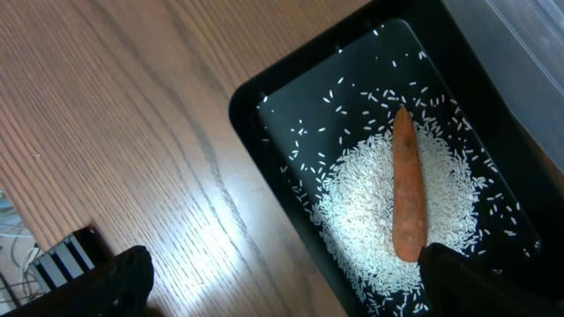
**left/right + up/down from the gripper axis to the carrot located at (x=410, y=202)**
You'd move 10.3 cm to the right and 6.2 cm down.

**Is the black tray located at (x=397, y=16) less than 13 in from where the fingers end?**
yes

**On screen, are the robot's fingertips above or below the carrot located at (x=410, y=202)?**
The robot's fingertips appear below the carrot located at (x=410, y=202) in the 2D image.

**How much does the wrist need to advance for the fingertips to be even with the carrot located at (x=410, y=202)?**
The carrot located at (x=410, y=202): 12.3 cm.

